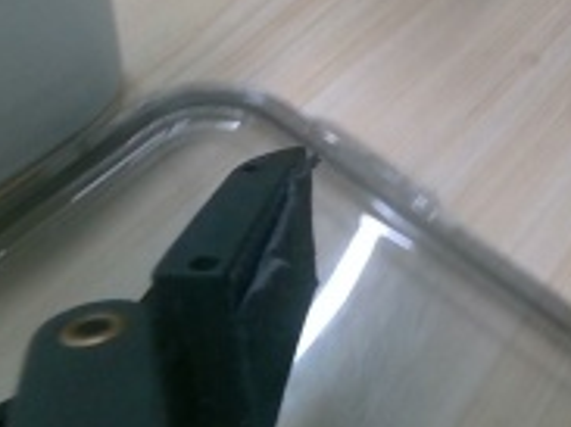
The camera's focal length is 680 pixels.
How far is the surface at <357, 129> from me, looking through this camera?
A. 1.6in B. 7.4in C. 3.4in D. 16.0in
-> B
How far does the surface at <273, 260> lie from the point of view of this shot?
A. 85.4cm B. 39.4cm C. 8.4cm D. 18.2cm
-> C
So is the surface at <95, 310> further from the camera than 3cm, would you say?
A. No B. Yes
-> B
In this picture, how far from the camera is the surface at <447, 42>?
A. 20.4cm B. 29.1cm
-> A
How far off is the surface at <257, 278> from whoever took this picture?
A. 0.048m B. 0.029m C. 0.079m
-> C
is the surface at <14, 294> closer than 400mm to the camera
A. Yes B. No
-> A
